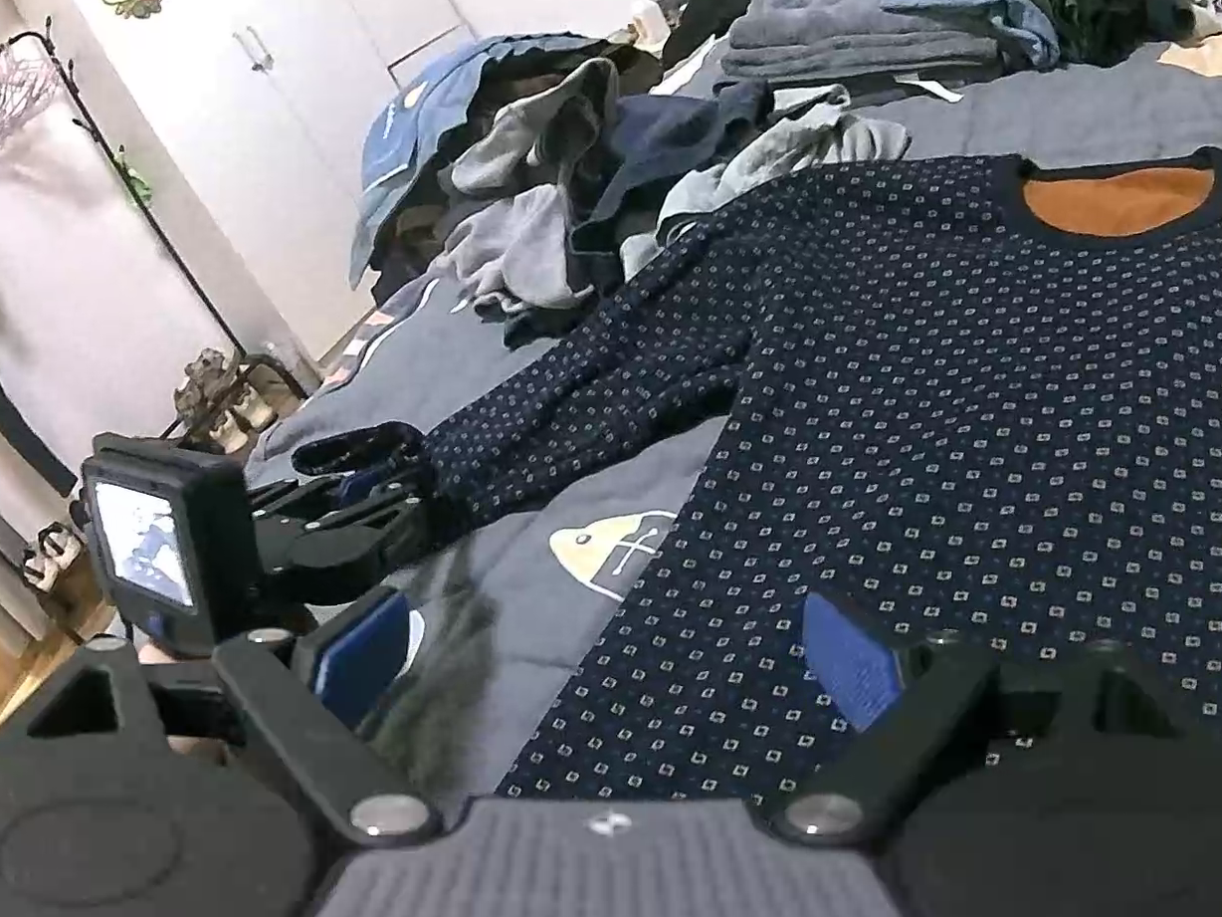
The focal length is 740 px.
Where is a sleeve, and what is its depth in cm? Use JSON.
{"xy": [657, 362], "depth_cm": 44.2}
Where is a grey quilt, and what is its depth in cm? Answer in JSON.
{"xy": [513, 605], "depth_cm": 37.0}
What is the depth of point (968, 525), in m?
0.266
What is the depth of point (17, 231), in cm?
162.2
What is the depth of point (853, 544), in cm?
28.7
